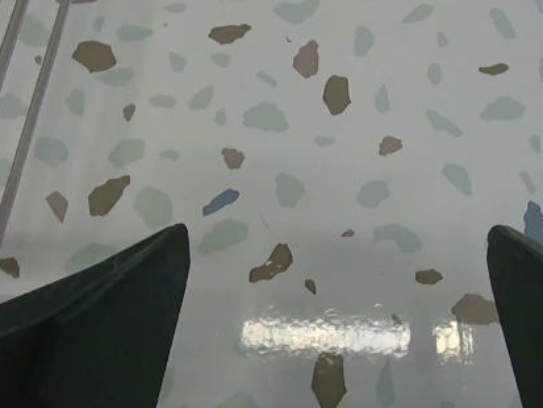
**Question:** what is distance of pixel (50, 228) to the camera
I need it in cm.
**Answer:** 21.6 cm, roughly.

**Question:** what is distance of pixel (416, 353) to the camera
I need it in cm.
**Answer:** 18.7 cm, roughly.

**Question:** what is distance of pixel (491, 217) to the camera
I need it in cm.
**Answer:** 20.2 cm, roughly.

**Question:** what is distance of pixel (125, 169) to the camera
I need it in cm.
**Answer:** 22.3 cm, roughly.

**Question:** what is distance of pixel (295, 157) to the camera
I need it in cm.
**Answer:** 21.9 cm, roughly.

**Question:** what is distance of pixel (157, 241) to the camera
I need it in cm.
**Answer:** 13.6 cm, roughly.

